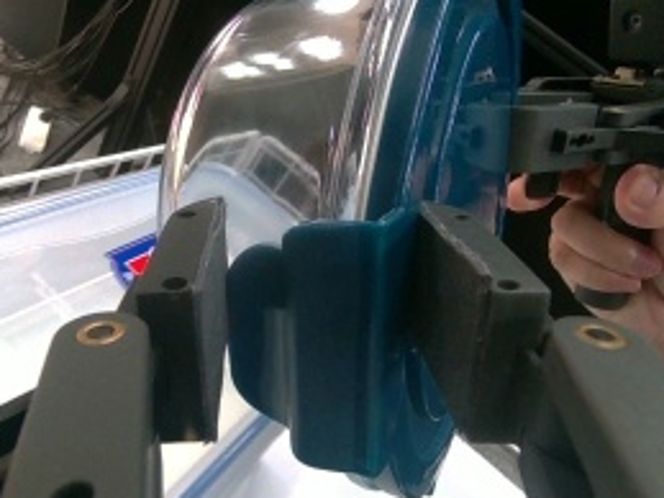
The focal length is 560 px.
The distance from the camera to the spot at pixel (14, 386) exceeds that to the spot at pixel (203, 417) by 6.5 centimeters.
The spot at pixel (498, 391) lies at a distance from the spot at pixel (203, 417) of about 4.5 centimeters.
As far as I can tell, the bowl @ (342, 93) is 11.8 centimeters from the camera.
Comparing the spot at pixel (26, 119) with the spot at pixel (498, 391), the object at greater depth is the spot at pixel (26, 119).
The vector from the spot at pixel (462, 273) to the bowl @ (342, 93) has a length of 5.0 centimeters.
